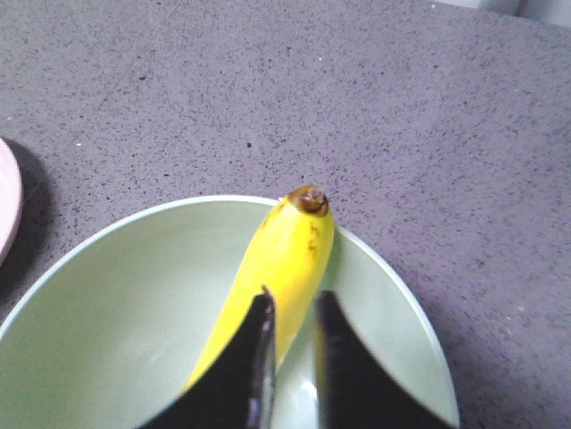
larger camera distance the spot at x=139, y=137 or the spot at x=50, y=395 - The spot at x=139, y=137.
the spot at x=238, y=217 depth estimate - 22.7 cm.
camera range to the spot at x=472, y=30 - 42.4 cm.
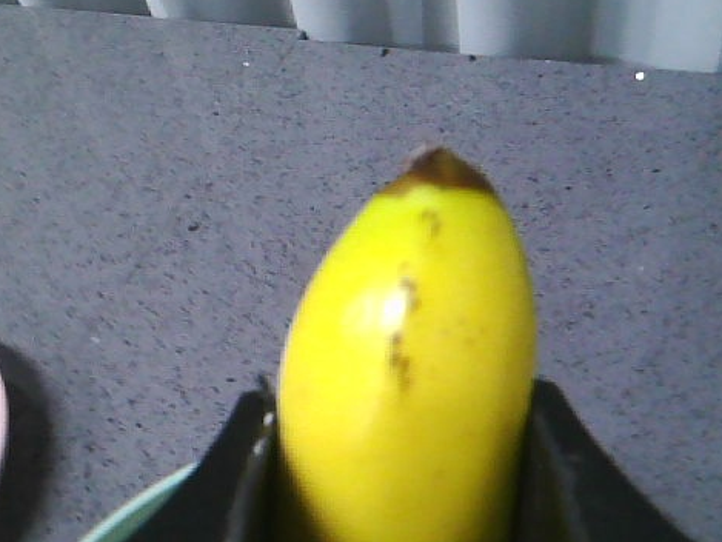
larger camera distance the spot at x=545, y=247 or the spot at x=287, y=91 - The spot at x=287, y=91.
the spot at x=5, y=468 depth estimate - 36.1 cm.
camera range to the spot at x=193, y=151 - 49.7 cm.
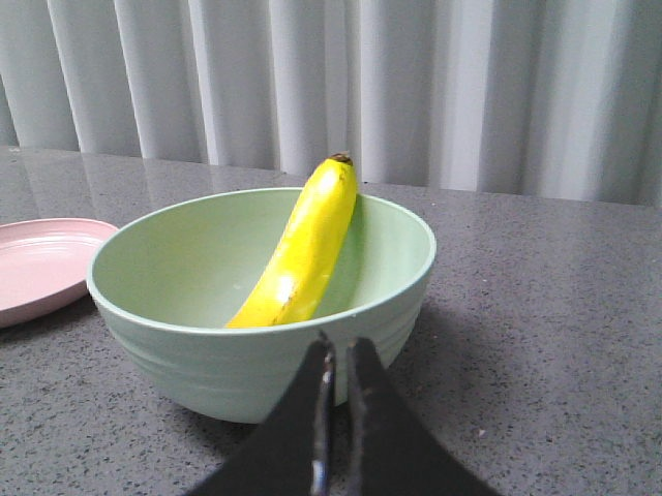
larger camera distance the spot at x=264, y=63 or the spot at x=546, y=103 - The spot at x=264, y=63.
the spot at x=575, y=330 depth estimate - 37.3 cm.
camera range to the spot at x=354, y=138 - 74.2 cm.
